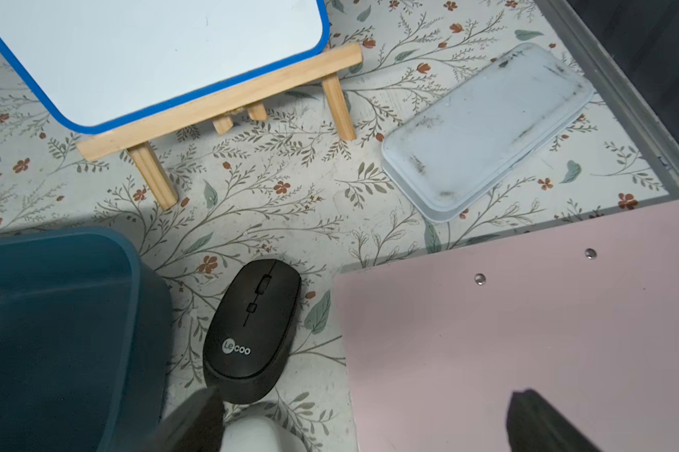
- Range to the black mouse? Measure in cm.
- 24.6 cm
